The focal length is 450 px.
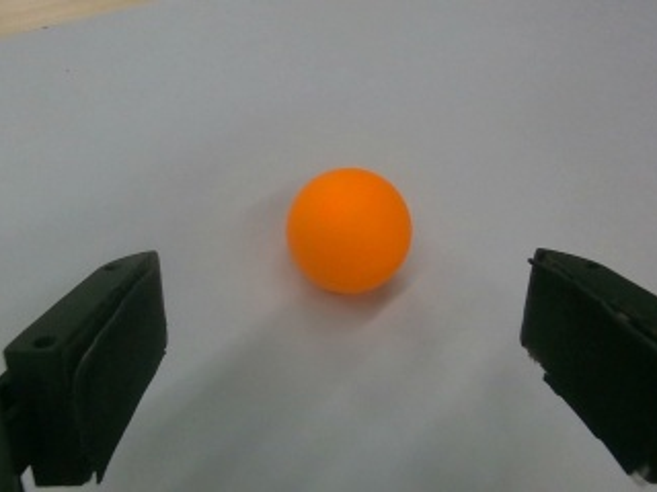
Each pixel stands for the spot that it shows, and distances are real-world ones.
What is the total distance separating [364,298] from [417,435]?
0.05 m

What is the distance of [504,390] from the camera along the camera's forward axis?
0.478ft

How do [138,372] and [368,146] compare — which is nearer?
[138,372]

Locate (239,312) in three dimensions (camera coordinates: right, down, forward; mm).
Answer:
(-29, 22, 144)

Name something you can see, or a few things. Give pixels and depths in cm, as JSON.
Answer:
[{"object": "orange ball", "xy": [352, 230], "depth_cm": 13.0}]

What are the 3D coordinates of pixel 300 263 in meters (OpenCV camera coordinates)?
(-0.009, 0.005, 0.140)

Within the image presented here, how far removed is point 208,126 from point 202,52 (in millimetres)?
52

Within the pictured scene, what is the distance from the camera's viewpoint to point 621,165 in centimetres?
22.2

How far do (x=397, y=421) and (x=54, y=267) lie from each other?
0.392 feet

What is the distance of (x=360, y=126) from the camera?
0.672 feet

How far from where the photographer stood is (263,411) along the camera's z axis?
0.13 m

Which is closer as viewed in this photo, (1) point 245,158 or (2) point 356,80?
(1) point 245,158

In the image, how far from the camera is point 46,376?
6.1cm

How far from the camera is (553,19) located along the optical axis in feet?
0.97

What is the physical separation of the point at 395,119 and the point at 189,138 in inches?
3.72

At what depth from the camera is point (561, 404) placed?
0.15 metres

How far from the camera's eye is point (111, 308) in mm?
74

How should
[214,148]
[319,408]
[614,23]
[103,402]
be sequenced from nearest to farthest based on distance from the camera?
[103,402] → [319,408] → [214,148] → [614,23]
